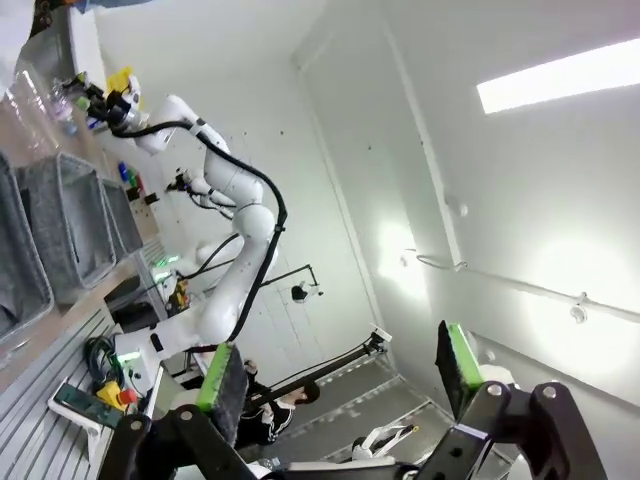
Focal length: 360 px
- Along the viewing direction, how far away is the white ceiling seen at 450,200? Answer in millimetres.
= 2342
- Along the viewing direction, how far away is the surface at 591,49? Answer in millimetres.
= 1037
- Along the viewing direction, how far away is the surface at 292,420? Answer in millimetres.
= 3929
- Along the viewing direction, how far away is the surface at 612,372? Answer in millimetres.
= 1428
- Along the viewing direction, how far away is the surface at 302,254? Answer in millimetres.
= 3882
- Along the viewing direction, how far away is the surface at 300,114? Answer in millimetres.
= 3707
